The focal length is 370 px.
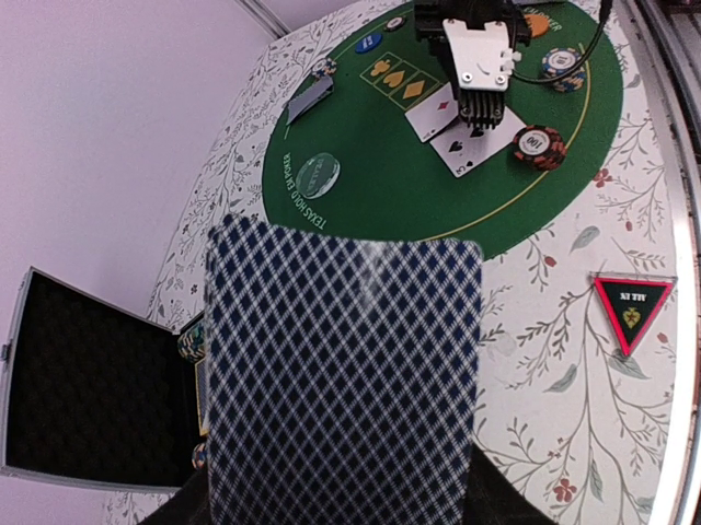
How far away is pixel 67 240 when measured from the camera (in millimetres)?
473

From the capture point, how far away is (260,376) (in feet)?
0.215

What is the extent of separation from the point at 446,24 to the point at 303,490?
1.020 ft

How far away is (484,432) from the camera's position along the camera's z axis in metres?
0.234

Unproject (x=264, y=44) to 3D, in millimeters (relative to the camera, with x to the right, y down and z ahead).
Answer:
(-199, -511, 780)

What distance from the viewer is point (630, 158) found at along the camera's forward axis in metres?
0.239

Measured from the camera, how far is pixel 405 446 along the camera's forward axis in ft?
0.216

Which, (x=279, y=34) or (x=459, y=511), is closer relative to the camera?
(x=459, y=511)

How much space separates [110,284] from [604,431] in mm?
663

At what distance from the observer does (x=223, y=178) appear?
59.9 cm

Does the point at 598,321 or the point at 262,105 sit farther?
the point at 262,105

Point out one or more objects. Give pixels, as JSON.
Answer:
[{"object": "clear disc", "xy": [318, 175]}]

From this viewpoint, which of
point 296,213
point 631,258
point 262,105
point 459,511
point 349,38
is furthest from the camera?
point 262,105

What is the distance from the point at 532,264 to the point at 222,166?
53.4 centimetres

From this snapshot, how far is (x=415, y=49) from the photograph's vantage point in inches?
17.49

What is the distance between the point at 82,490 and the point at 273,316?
0.705 metres

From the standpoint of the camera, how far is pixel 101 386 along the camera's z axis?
11.96 inches

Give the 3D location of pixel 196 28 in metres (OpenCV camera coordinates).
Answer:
(-0.313, -0.475, 0.632)
